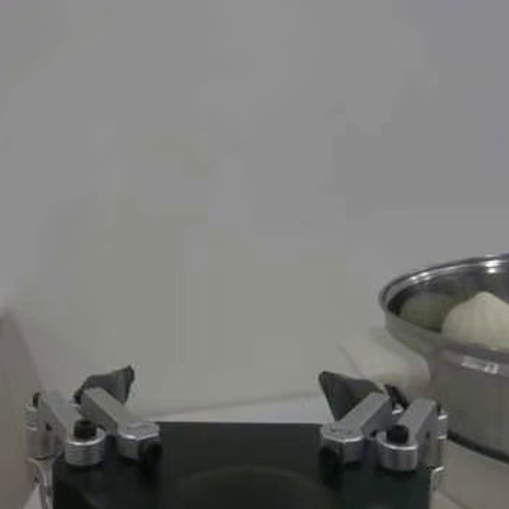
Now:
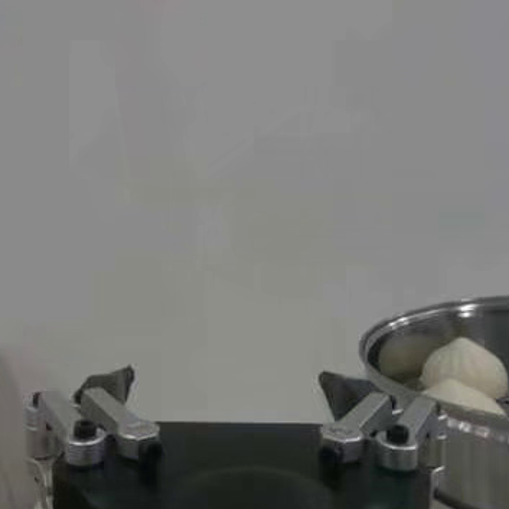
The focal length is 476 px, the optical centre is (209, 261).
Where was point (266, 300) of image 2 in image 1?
[280, 261]
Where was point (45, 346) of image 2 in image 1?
[57, 307]
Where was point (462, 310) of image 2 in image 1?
[486, 266]
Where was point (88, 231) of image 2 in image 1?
[100, 190]
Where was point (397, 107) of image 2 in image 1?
[419, 60]
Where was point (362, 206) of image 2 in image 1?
[381, 165]
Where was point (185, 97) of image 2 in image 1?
[199, 50]
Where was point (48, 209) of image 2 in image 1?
[59, 167]
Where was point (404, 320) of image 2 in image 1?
[425, 275]
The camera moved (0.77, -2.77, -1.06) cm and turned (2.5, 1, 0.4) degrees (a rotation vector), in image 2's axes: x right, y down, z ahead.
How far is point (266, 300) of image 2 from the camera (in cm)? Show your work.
Same point in image 1: (280, 261)
Lens distortion: small
Without the rotation = (280, 261) rotated by (-2.5, -1, -0.4) degrees = (272, 281)
Disparity in y = 281 − 300 = -19 px
Pixels from centre = 281 − 261 = 20 px
Depth = (focal length × move down − pixels from centre × move ahead) / disparity = (476 × (-2.77) − 20 × (-1.06)) / (-19) = (-1318.52 − (-21.2)) / (-19) = -1297.32 / (-19) = 68.3 cm
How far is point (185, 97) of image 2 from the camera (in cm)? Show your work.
Same point in image 1: (199, 50)
Lens distortion: small
Without the rotation = (199, 50) rotated by (-2.5, -1, -0.4) degrees = (190, 74)
Disparity in y = 74 − 97 = -23 px
Pixels from centre = 74 − 261 = -187 px
Depth = (focal length × move down − pixels from centre × move ahead) / disparity = (476 × (-2.77) − (-187) × (-1.06)) / (-23) = (-1318.52 − 198.22) / (-23) = -1516.74 / (-23) = 65.9 cm
